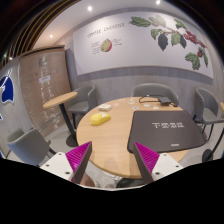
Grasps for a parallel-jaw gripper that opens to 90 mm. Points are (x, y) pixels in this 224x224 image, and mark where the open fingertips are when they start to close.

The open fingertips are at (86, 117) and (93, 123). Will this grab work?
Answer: No

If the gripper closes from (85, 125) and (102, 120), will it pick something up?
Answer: No

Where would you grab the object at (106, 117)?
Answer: [[89, 121], [99, 125]]

